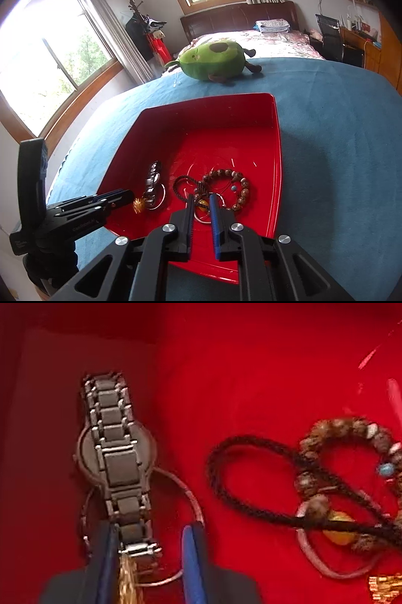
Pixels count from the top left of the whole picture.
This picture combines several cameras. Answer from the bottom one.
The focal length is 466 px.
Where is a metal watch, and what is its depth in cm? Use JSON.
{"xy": [114, 450], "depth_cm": 17.8}
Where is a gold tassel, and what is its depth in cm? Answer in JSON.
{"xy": [400, 584], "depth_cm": 19.0}
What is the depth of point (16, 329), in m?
0.207
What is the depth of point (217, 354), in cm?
23.1
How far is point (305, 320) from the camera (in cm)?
26.0
